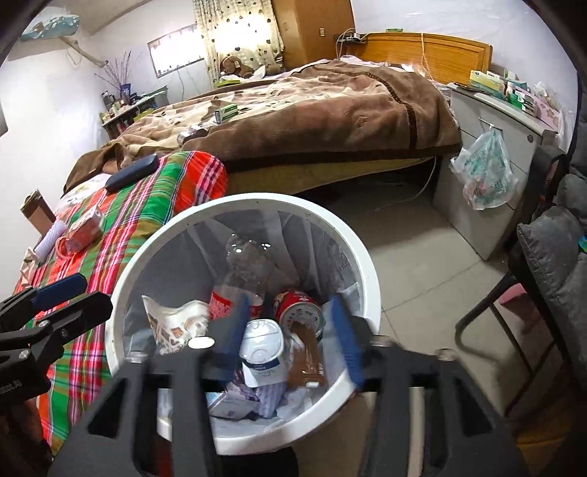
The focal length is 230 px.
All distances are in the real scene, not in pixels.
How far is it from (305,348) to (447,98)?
92.8cm

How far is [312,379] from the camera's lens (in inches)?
7.52

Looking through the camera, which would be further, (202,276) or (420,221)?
(420,221)

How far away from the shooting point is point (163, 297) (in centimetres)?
21.8

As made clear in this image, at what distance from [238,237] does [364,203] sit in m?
0.825

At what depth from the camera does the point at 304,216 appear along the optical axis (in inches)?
8.66

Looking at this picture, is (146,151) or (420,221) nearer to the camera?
(146,151)

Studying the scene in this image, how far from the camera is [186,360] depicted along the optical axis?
0.064 m

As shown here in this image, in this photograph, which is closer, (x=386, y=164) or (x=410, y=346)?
(x=410, y=346)

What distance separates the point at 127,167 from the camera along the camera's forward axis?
38.5 cm

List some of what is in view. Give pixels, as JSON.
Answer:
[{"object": "blue band", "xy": [265, 364]}]

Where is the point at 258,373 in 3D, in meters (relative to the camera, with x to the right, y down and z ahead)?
(-0.030, 0.134, 0.206)

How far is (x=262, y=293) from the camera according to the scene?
0.249 metres

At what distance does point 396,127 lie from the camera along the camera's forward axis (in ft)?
1.947

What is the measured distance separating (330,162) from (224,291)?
550mm

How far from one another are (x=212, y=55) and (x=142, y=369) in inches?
109.48

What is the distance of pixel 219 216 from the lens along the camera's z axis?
246 millimetres

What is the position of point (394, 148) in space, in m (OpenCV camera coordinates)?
(0.350, -0.310, 0.633)
